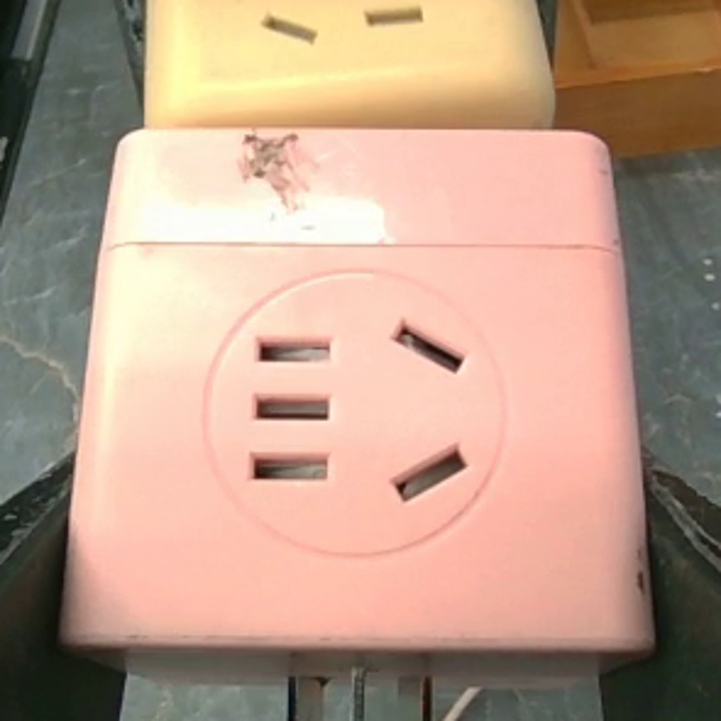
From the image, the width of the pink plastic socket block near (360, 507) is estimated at 5.7cm.
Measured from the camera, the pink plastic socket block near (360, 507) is 10.5cm away.
